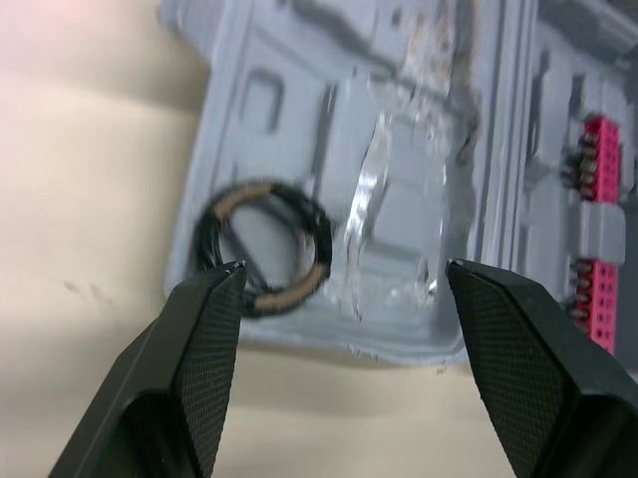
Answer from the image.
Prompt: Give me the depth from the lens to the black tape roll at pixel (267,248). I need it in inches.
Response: 5.4in

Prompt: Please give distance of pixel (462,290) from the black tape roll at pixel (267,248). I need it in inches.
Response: 2.7in

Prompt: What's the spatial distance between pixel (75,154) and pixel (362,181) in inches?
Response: 4.0in

